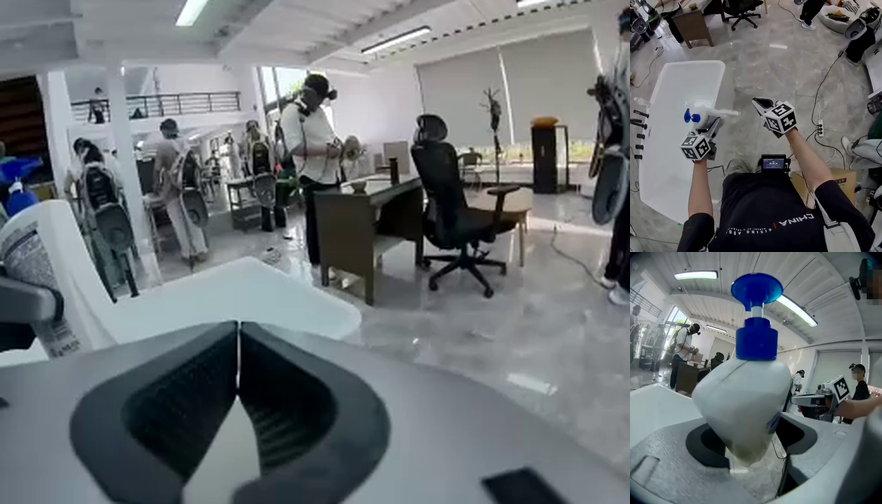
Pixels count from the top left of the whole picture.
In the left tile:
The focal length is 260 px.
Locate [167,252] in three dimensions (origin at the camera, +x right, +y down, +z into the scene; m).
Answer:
(-1.909, 0.059, 3.093)

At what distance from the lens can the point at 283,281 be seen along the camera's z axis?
1068mm

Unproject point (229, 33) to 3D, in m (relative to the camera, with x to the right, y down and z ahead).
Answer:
(-0.960, -2.791, 2.484)

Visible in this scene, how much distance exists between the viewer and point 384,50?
14.510 feet

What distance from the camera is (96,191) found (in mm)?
1741

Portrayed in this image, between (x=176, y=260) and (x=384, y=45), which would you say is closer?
(x=176, y=260)

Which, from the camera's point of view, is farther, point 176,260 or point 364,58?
point 364,58

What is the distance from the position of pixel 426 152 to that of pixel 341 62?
423.1 cm

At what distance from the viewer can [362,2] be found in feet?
8.079

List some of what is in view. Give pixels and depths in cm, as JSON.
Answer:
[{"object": "bottle", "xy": [50, 269], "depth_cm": 13.8}, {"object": "tub", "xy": [250, 291], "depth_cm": 100.2}]

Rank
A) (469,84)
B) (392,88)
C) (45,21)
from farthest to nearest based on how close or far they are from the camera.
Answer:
(392,88) > (469,84) > (45,21)

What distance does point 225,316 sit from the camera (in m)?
0.855

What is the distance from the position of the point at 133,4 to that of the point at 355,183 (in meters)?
2.771

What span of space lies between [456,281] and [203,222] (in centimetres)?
238.5

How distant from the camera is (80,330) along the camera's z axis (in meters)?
0.150

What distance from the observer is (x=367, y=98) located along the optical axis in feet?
17.835

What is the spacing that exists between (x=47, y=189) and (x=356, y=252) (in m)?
3.310

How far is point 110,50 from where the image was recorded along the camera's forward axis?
188.6 centimetres
